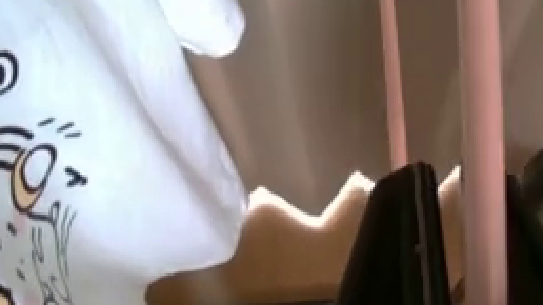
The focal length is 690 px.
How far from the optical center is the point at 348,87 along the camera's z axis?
87.5cm

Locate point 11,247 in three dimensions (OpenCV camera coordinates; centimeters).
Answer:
(-17.5, 6.6, 50.7)

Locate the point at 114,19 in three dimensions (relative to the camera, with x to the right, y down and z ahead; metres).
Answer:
(-0.104, -0.090, 0.512)

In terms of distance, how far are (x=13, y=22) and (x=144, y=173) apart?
0.240 meters

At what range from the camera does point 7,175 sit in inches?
20.06

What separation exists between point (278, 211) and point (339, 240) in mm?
131

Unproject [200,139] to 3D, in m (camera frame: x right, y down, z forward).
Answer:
(-0.069, -0.012, 0.749)

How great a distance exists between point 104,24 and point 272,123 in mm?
424

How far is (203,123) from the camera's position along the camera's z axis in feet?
2.432

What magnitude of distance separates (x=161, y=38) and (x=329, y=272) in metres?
0.775

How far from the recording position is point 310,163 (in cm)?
102.6

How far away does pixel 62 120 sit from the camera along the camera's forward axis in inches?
20.38

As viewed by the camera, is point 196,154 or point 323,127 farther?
point 323,127

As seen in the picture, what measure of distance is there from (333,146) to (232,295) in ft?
1.281

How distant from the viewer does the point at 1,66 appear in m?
0.439

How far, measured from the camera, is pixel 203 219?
80.7 centimetres

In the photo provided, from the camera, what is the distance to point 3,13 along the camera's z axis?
1.374 feet

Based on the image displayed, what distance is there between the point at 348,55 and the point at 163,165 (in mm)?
265

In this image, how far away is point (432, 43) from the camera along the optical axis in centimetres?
77.4
